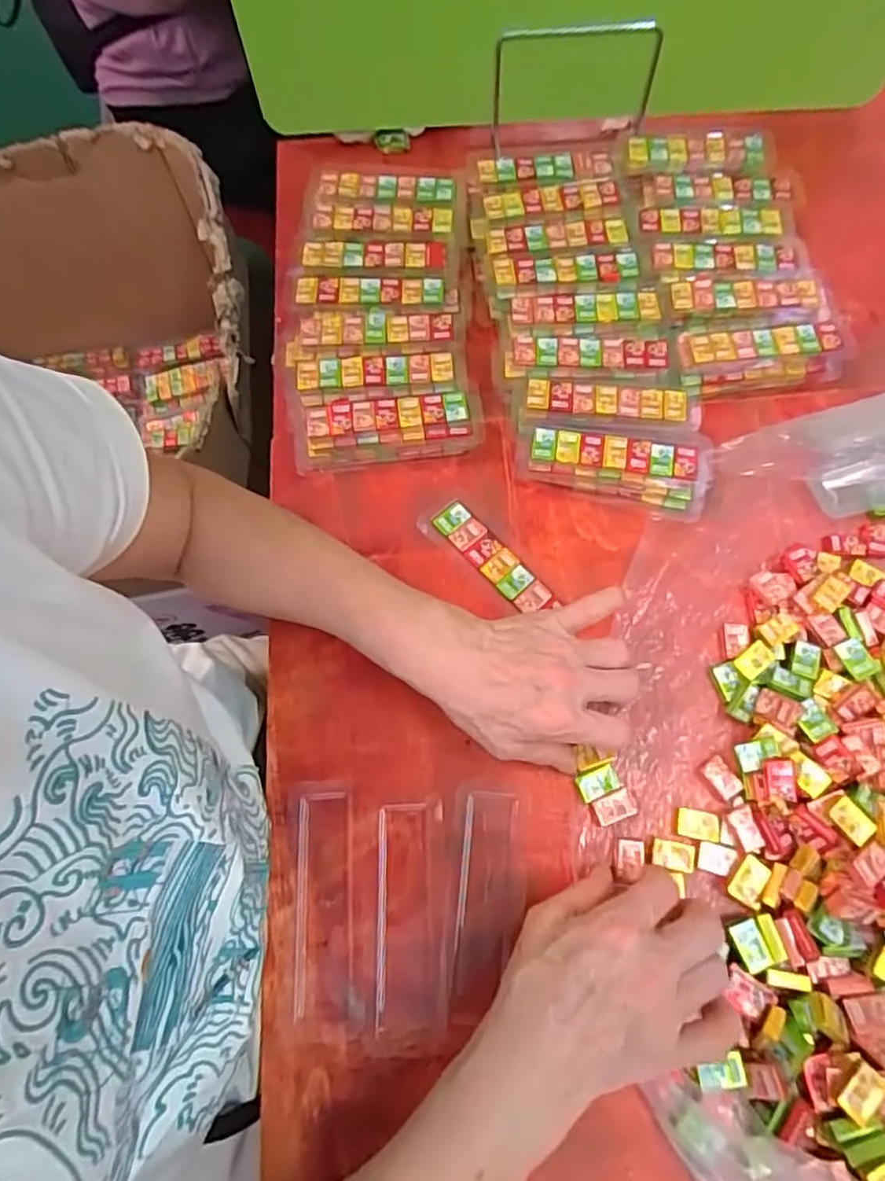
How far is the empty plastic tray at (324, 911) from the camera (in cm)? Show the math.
Edge pixels: (321, 784), (323, 1040)
Actual span ≈ 15.5 cm
Span in pixels = sqrt((323 - 321)^2 + (1040 - 784)^2) = 256 px
Focal length ≈ 630 px
Distance from the camera = focal length * actual span / span in pixels = 630 * 15.5 / 256 = 38.1 cm
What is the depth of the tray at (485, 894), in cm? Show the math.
Edge pixels: (491, 791), (472, 1027)
Actual span ≈ 14.4 cm
Span in pixels = sqrt((491 - 472)^2 + (1027 - 791)^2) = 237 px
Distance from the camera = focal length * actual span / span in pixels = 630 * 14.4 / 237 = 38.3 cm
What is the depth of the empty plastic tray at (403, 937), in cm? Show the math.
Edge pixels: (407, 803), (406, 1045)
Actual span ≈ 14.6 cm
Span in pixels = sqrt((407 - 406)^2 + (1045 - 803)^2) = 242 px
Distance from the camera = focal length * actual span / span in pixels = 630 * 14.6 / 242 = 38.0 cm
